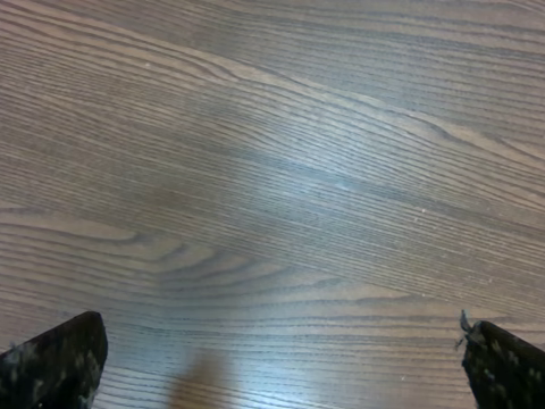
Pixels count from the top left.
depth of the spot at (189, 218) about 0.32m
Say how far the spot at (220, 139) is from the spot at (355, 59). about 0.14m
the depth at the spot at (346, 387)? about 0.34m
